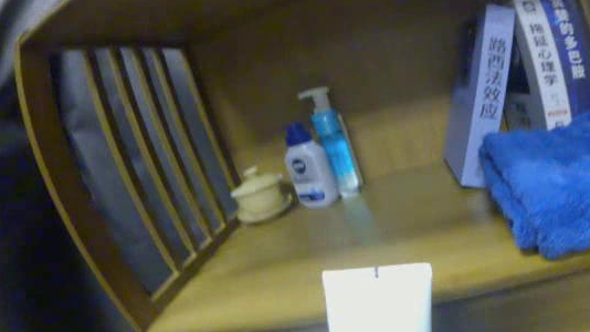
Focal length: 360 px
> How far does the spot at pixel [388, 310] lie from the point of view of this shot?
4.2 inches
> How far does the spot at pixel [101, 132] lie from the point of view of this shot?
26.1 inches
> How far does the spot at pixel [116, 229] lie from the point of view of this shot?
27.3 inches
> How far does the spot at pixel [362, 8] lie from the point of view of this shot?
20.2 inches
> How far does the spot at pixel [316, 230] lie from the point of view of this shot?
16.6 inches
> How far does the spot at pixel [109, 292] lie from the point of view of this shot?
11.8 inches
